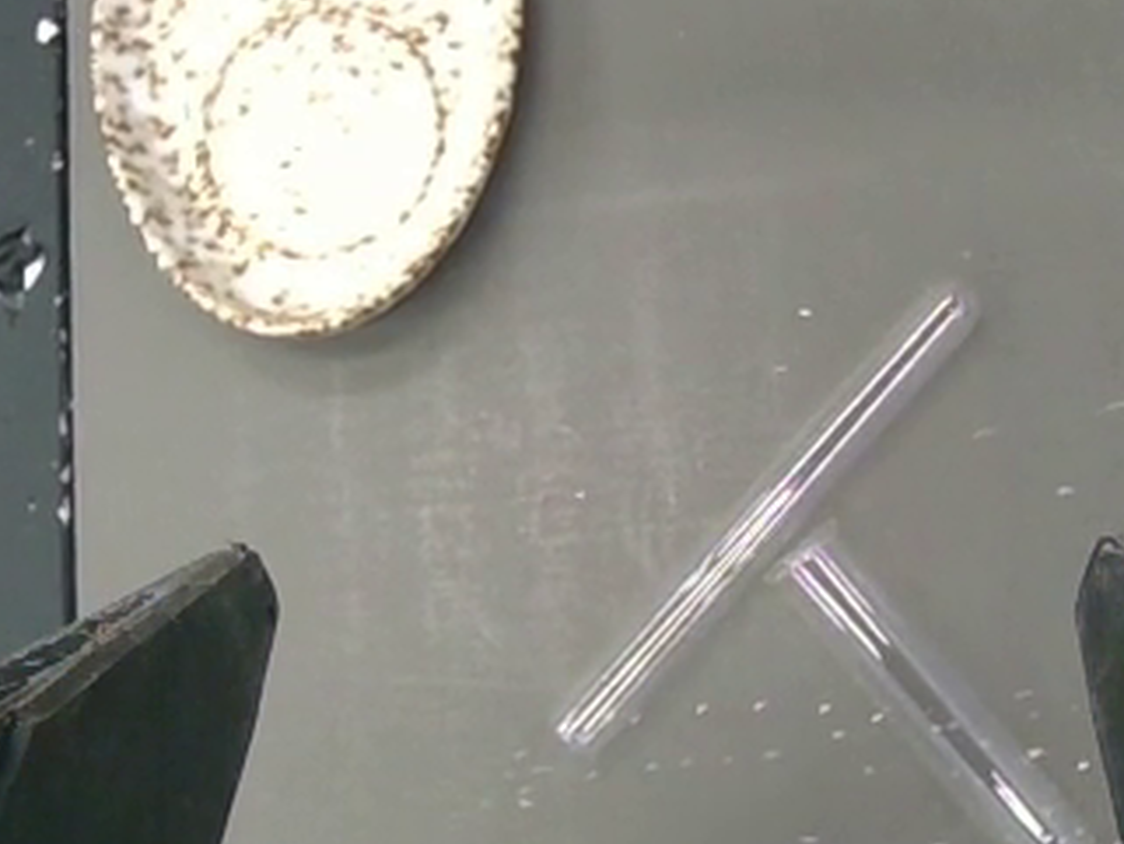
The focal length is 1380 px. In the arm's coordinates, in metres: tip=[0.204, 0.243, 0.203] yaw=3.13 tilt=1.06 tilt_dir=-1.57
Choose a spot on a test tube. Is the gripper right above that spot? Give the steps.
Test tube: at (936, 323)
Where the gripper would land: (696, 631)
Error right in the image ≈ 0.060 m
Error up in the image ≈ 0.078 m
Image right, in the arm's axes = (cos(yaw), sin(yaw)) = (cos(3.13), sin(3.13)) = (-1.000, 0.012)
Image up, in the arm's axes = (-sin(yaw), cos(yaw)) = (-0.012, -1.000)
Move = error right * image right + error up * image up = 0.060 * (-1.000, 0.012) + 0.078 * (-0.012, -1.000) = (-0.061, -0.077) m
Target = tip + move = (0.204, 0.243) + (-0.061, -0.077) = (0.143, 0.166) m
Length of the move = sqrt((-0.061)^2 + (-0.077)^2) = 0.098 m
Lined up (within 0.02 m)? 0.098 >= 0.02, so no
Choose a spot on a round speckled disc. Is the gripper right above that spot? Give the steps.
Round speckled disc: at (306, 5)
Where the gripper would land: (696, 631)
Error right in the image ≈ -0.106 m
Error up in the image ≈ 0.164 m
Image right, in the arm's axes = (cos(yaw), sin(yaw)) = (cos(3.13), sin(3.13)) = (-1.000, 0.012)
Image up, in the arm's axes = (-sin(yaw), cos(yaw)) = (-0.012, -1.000)
Move = error right * image right + error up * image up = -0.106 * (-1.000, 0.012) + 0.164 * (-0.012, -1.000) = (0.104, -0.165) m
Target = tip + move = (0.204, 0.243) + (0.104, -0.165) = (0.308, 0.078) m
Length of the move = sqrt(0.104^2 + (-0.165)^2) = 0.195 m
Lined up (within 0.02 m)? 0.195 >= 0.02, so no
